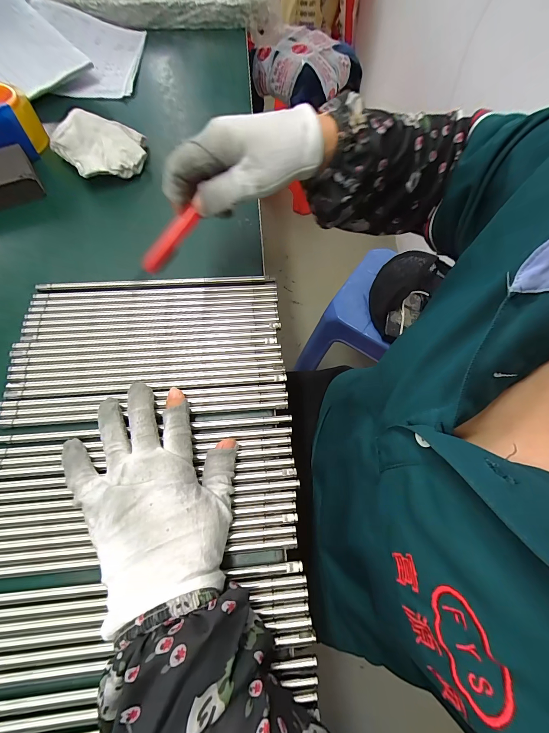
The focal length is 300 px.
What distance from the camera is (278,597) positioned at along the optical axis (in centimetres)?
21.2

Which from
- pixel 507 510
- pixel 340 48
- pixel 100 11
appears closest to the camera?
pixel 507 510

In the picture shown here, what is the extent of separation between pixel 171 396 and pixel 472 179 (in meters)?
0.31

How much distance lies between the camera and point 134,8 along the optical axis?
1.666ft

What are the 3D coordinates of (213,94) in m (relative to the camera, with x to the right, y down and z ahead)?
(-0.096, -0.423, 0.471)

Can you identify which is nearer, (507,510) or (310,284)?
(507,510)

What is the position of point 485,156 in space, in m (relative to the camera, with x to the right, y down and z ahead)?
(0.167, -0.166, 0.240)

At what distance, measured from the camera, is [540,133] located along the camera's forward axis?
0.21 meters

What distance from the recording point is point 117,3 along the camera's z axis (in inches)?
19.85

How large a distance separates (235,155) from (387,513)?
0.27 m

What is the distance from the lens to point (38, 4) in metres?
0.48

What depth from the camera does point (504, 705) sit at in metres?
0.12

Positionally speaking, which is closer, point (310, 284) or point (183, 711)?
point (183, 711)

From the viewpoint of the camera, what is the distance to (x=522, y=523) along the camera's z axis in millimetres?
109

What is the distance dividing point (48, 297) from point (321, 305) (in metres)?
1.00

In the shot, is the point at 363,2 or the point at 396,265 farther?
the point at 363,2

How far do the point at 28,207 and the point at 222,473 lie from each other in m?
0.40

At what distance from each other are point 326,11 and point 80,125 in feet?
5.80

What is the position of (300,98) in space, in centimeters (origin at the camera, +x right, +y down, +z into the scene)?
(8.9, -92.3, 104.1)

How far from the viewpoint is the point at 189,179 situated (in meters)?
0.23

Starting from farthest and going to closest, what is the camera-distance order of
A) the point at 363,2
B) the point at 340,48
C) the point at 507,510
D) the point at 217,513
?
the point at 363,2, the point at 340,48, the point at 217,513, the point at 507,510

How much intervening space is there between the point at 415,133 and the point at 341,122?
7.2 cm

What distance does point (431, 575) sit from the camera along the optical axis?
153 millimetres
